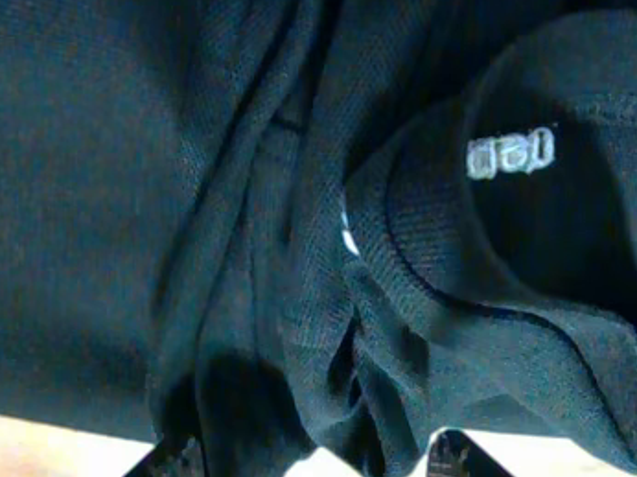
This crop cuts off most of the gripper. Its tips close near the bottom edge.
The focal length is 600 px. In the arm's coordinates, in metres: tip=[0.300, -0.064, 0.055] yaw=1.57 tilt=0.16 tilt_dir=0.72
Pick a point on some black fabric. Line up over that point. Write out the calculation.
Black fabric: at (172, 85)
Where the gripper would land: (294, 336)
Offset right in the picture ≈ -0.022 m
Offset up in the picture ≈ 0.042 m
Picture right, in the arm's axes = (cos(yaw), sin(yaw)) = (cos(1.57), sin(1.57)) = (0.001, 1.000)
Picture up, in the arm's axes = (-sin(yaw), cos(yaw)) = (-1.000, 0.001)
Move = offset right × picture right + offset up × picture up = -0.022 × (0.001, 1.000) + 0.042 × (-1.000, 0.001) = (-0.042, -0.022) m
New position = tip + move = (0.300, -0.064) + (-0.042, -0.022) = (0.258, -0.086) m
Distance to move = √((-0.042)² + (-0.022)²) = 0.047 m
Lined up before moving (within 0.02 m)? 0.047 ≥ 0.02, so no
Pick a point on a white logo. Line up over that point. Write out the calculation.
White logo: at (516, 153)
Where the gripper would land: (294, 336)
Offset right in the picture ≈ 0.043 m
Offset up in the picture ≈ 0.034 m
Picture right, in the arm's axes = (cos(yaw), sin(yaw)) = (cos(1.57), sin(1.57)) = (0.001, 1.000)
Picture up, in the arm's axes = (-sin(yaw), cos(yaw)) = (-1.000, 0.001)
Move = offset right × picture right + offset up × picture up = 0.043 × (0.001, 1.000) + 0.034 × (-1.000, 0.001) = (-0.034, 0.043) m
New position = tip + move = (0.300, -0.064) + (-0.034, 0.043) = (0.266, -0.021) m
Distance to move = √((-0.034)² + 0.043²) = 0.055 m
Lined up before moving (within 0.02 m)? 0.055 ≥ 0.02, so no
